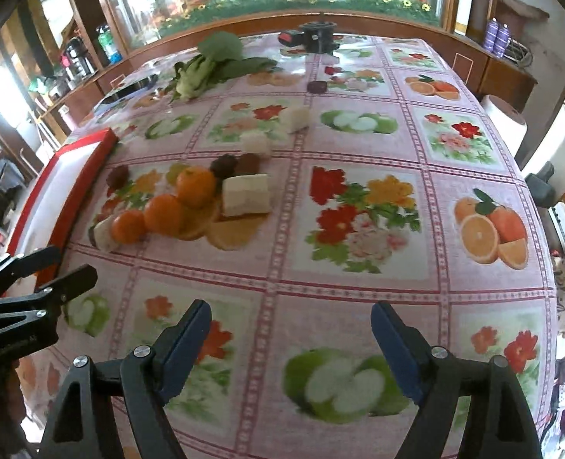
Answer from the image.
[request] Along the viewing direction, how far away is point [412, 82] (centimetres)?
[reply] 27.0 centimetres
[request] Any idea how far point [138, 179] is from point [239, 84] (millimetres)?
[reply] 203 millimetres
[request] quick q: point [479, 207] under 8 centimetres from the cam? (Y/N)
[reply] N
